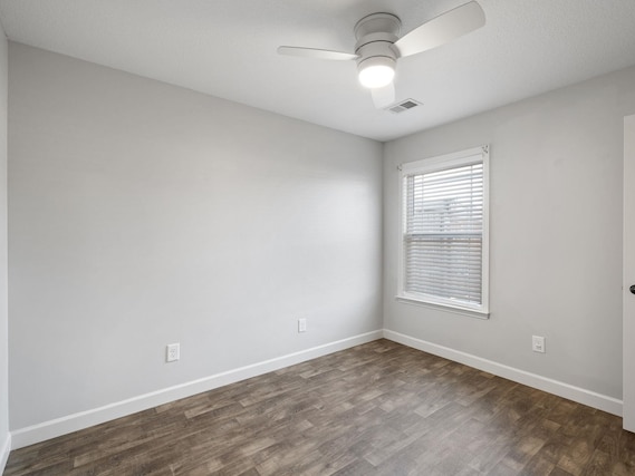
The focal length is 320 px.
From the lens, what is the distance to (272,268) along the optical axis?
123 inches

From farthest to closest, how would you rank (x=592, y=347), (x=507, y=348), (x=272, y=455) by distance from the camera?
1. (x=507, y=348)
2. (x=592, y=347)
3. (x=272, y=455)

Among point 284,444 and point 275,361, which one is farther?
point 275,361

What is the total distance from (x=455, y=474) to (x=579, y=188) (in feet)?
7.46

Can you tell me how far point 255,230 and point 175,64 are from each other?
1441mm

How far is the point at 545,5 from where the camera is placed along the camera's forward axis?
1659mm

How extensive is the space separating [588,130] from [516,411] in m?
2.23

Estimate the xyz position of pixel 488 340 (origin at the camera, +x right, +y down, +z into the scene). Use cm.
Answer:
(166, 100, 306)

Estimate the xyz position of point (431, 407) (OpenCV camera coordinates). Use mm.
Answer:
(874, 1302, 2424)

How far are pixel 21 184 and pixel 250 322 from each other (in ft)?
6.33

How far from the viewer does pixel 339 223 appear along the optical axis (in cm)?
367

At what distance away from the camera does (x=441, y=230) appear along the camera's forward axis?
3.51 metres

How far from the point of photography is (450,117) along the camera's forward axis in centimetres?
322

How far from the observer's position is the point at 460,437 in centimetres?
207

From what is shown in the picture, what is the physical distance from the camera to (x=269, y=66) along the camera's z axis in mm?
2269

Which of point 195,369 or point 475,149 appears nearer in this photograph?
point 195,369

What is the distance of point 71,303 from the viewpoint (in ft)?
7.00

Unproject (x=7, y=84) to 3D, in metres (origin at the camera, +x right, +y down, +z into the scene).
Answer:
(-1.90, -0.94, 1.94)

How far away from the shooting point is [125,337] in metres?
2.33

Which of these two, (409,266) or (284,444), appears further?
(409,266)

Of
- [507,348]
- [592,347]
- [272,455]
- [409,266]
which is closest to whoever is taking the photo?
[272,455]

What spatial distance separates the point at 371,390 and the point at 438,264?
62.8 inches

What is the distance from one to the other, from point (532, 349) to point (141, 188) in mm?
3511
